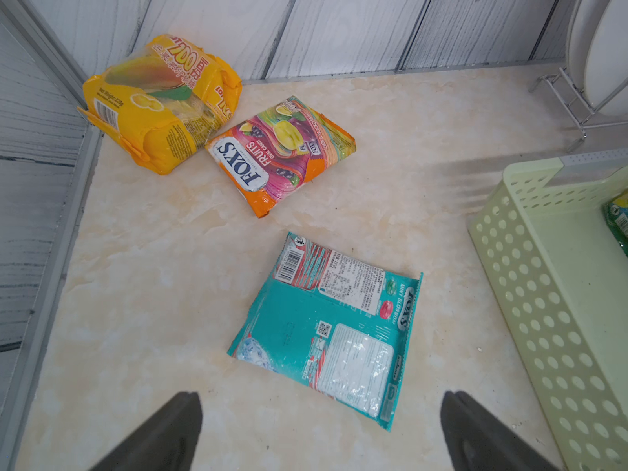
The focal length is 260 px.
The teal packet near (331,325) is located 6.3 inches from the end effector's fingertips.
